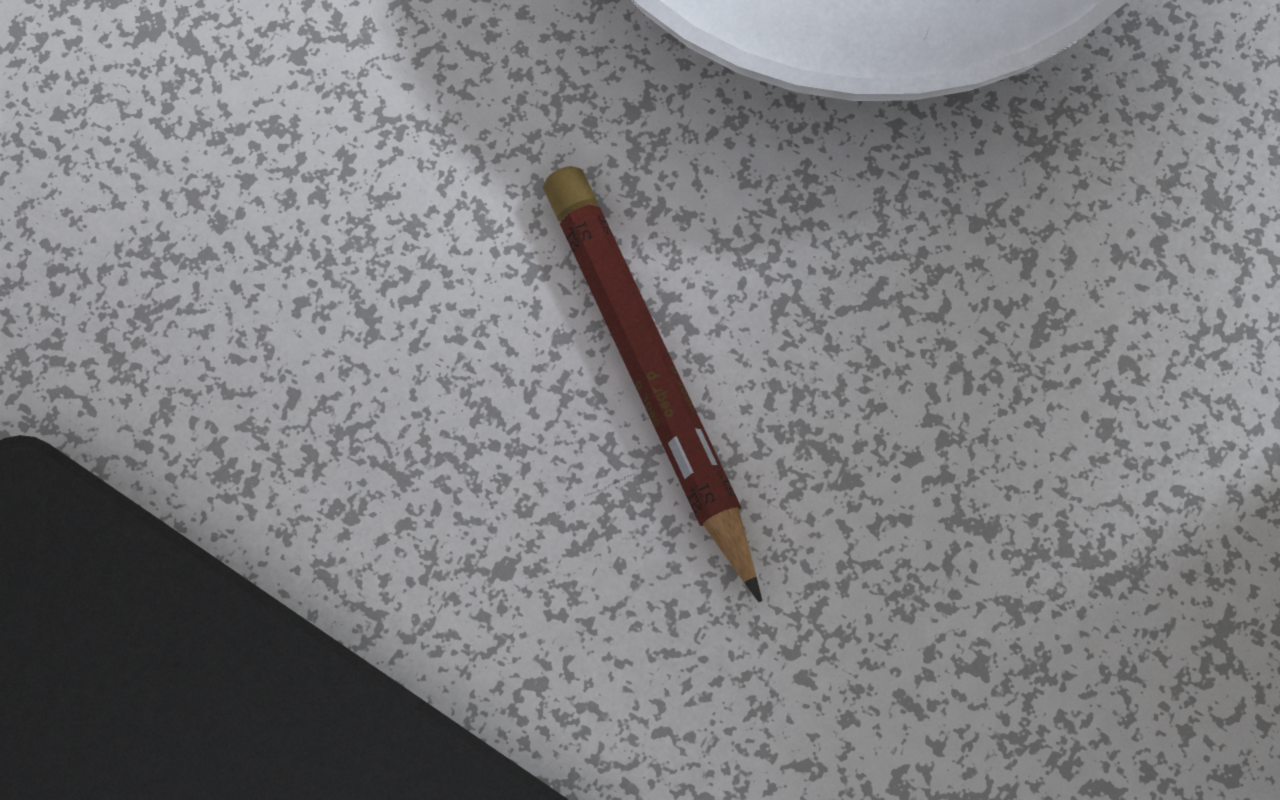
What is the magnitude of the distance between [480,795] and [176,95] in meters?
0.14

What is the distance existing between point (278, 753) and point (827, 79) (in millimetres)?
144

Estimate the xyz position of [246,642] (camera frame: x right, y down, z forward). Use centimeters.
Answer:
(-6.5, 4.0, 37.1)

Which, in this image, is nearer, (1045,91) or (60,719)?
(60,719)

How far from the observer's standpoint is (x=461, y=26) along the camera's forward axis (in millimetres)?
417

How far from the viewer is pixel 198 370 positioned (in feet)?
1.30

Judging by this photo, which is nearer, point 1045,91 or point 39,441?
point 39,441

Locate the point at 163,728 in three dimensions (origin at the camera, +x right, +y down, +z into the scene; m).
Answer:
(-0.078, 0.054, 0.367)

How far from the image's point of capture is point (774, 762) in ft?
1.24

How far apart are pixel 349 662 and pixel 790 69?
0.12 metres

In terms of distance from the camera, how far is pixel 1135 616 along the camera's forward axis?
384 millimetres

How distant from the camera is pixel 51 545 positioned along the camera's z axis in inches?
14.80

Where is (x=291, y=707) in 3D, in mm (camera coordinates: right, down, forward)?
(-57, 50, 368)

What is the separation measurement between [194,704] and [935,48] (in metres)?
0.17

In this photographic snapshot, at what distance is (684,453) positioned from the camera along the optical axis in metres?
0.39

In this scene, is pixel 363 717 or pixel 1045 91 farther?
pixel 1045 91

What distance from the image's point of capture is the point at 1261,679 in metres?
0.38

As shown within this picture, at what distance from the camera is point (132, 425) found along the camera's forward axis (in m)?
0.39

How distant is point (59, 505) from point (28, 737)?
0.04 m

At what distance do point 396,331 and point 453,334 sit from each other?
1.0 cm

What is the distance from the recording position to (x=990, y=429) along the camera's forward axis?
393 mm
